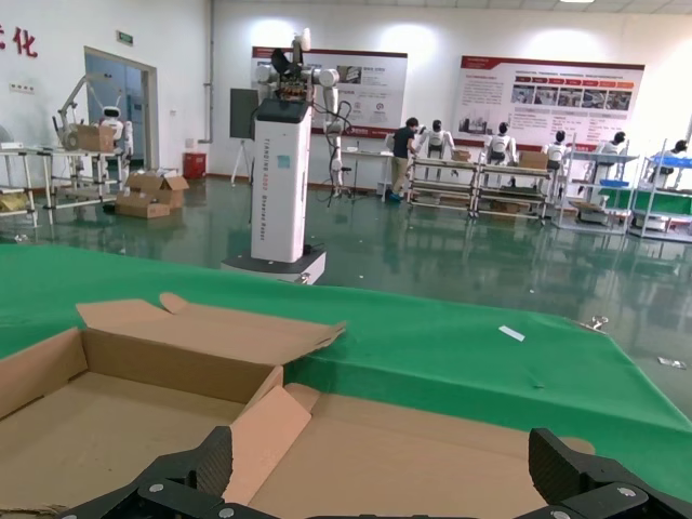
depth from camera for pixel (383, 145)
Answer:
around 6.50m
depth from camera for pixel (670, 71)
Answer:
around 5.66m
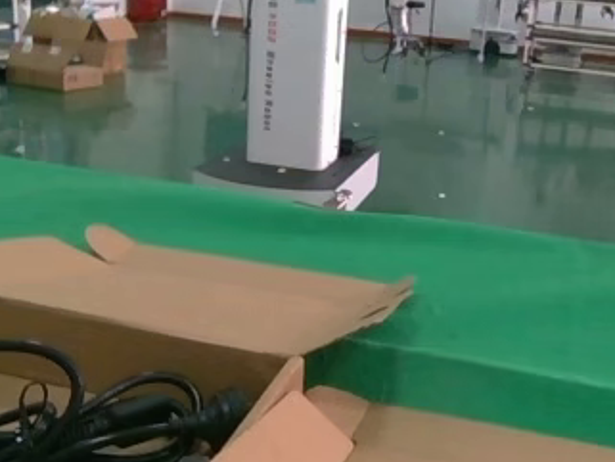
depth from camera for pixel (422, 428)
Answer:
around 0.47m
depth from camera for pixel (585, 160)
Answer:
around 3.82m
